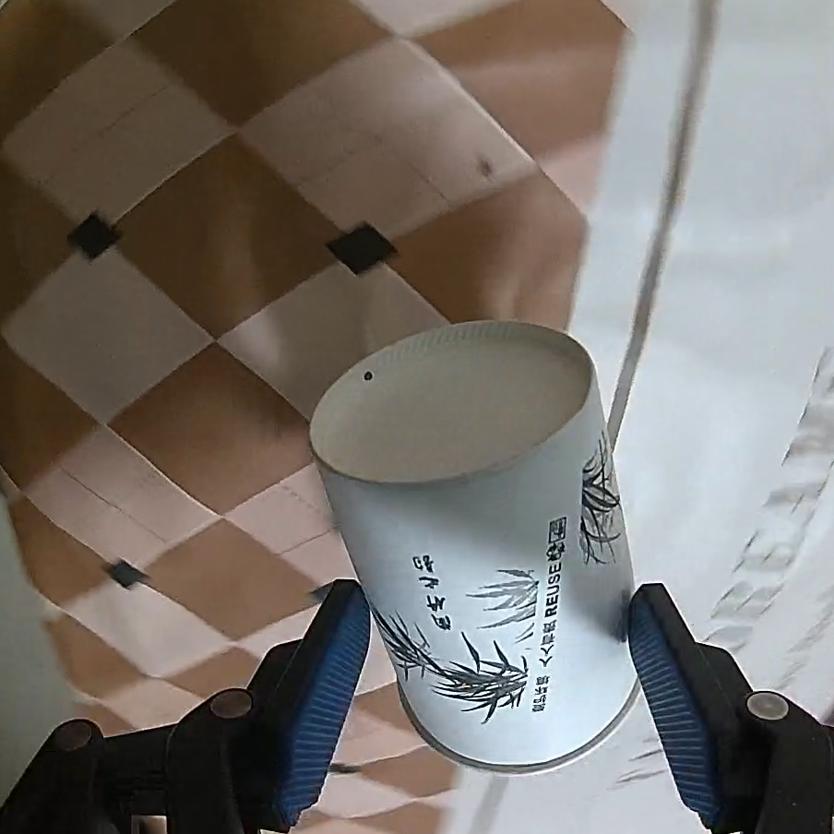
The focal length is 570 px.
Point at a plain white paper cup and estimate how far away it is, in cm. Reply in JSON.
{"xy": [525, 472], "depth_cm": 8.2}
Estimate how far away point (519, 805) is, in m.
0.272
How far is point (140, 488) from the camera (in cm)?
15.7
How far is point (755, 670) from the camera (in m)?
0.247
